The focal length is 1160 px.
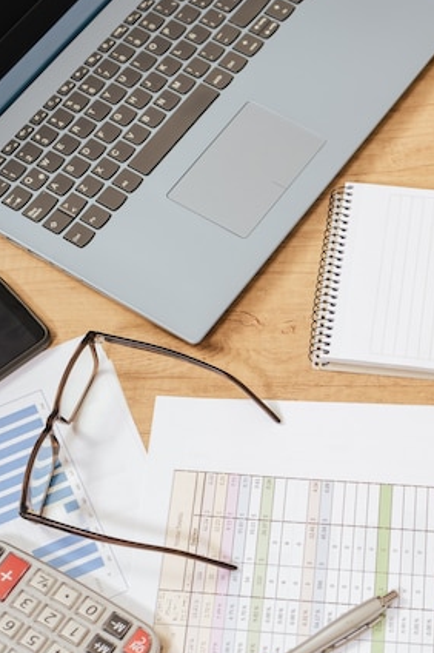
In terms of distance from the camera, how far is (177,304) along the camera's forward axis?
85cm

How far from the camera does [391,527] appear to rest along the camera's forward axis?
793mm

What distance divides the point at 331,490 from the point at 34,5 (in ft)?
1.45

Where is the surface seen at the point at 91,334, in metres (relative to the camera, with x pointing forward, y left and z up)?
(0.86, 0.09, -0.01)

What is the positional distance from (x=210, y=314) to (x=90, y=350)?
10 centimetres

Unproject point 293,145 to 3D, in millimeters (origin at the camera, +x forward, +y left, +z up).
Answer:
(899, -59, 140)

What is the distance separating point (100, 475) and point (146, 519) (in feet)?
0.16

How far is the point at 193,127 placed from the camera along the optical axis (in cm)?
91

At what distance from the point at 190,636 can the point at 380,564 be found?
5.4 inches

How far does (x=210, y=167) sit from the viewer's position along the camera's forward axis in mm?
897

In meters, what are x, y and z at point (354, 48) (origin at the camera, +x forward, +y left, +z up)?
(0.94, -0.11, 0.22)

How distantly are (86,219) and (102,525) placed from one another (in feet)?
0.75

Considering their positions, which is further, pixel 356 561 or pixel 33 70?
pixel 33 70

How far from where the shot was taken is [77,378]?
34.3 inches

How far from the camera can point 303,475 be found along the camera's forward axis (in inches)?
32.1

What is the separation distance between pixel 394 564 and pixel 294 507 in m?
0.08

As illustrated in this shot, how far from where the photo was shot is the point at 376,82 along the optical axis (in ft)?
3.03

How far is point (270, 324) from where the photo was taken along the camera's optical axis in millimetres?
867

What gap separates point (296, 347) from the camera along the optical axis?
2.82 feet
